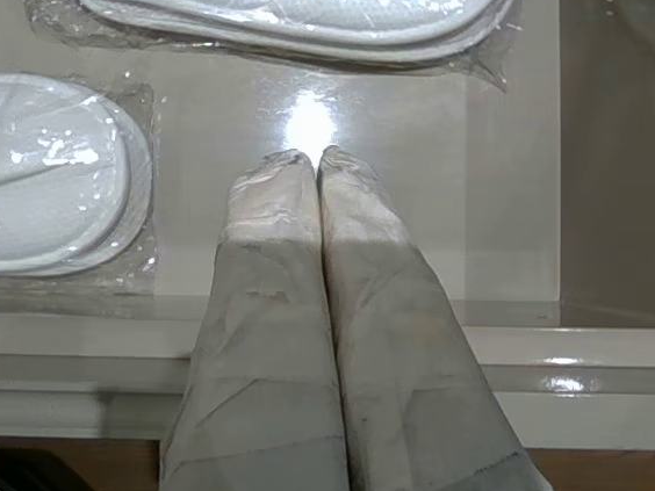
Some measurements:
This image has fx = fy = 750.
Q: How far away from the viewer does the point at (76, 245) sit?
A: 389 mm.
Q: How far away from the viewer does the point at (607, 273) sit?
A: 387 mm.
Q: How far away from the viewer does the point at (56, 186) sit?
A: 385 mm.
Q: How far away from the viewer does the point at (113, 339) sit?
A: 269 mm.
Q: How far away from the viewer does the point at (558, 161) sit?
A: 445 mm.
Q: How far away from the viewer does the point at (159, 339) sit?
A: 273 mm.
